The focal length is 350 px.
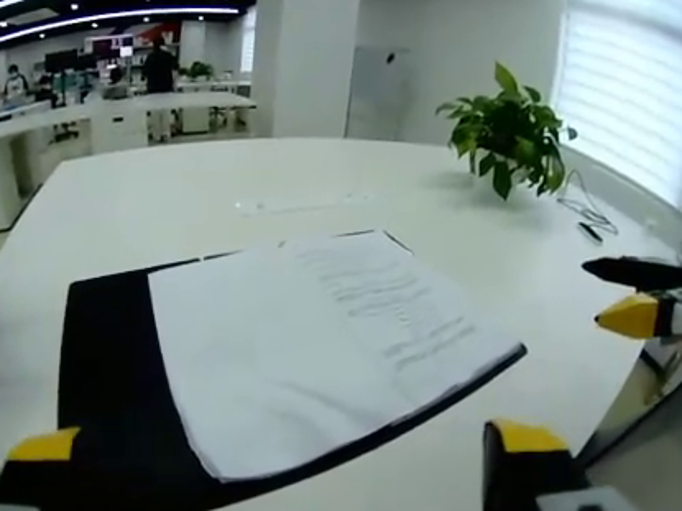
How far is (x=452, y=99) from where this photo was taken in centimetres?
276.7

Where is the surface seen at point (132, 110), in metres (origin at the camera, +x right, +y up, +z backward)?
(-1.318, 0.981, -1.819)

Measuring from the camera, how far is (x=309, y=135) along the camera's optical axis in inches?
117.19

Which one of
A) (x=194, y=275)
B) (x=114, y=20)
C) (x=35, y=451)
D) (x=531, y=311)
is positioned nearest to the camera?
(x=35, y=451)

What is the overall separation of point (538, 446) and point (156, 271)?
0.43 m

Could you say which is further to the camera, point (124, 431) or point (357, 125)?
point (357, 125)

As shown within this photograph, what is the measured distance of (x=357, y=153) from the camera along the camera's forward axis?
109.6 cm

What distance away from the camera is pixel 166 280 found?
38.2 centimetres

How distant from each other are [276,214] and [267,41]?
2686mm

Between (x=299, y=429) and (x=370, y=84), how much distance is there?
3.77 m

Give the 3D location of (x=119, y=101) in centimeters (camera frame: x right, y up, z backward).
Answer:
(-176.4, 132.6, -221.7)

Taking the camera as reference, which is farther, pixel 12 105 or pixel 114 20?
pixel 114 20

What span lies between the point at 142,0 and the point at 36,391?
23.957 feet

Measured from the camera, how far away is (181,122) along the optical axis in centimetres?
434.9

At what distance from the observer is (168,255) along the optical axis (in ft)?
1.41

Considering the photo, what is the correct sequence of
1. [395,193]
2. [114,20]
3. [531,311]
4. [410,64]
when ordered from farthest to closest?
[114,20]
[410,64]
[395,193]
[531,311]

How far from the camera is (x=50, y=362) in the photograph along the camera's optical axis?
237mm

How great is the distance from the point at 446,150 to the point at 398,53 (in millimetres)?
2158

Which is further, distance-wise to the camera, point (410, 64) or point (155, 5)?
point (155, 5)

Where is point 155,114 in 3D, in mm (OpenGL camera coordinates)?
(-2395, 1945, -3860)

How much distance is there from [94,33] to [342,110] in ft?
19.59

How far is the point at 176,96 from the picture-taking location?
2.61 metres

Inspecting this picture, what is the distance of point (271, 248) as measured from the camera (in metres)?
0.47
